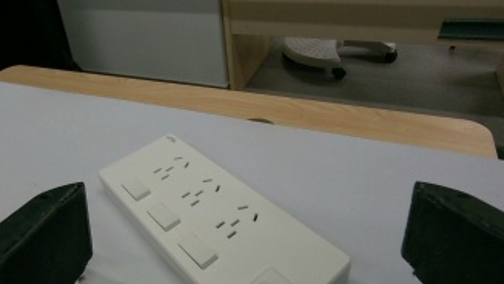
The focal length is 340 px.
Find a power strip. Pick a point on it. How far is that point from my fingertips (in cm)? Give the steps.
Where the fingertips would meet: at (243, 196), depth: about 11.2 cm
Power strip: at (222, 233), depth: about 23.9 cm
Forward = object depth - fingertip depth = 23.9 - 11.2 = 12.7 cm
Right of the fingertips: about -0.4 cm
Down from the fingertips: about 3.6 cm
Distance = sqrt(forward^2 + right^2 + down^2) = sqrt(12.7^2 + (-0.4)^2 + 3.6^2) = 13.2 cm
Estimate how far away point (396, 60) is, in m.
1.806
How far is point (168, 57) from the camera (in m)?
1.609
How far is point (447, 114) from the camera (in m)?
1.397
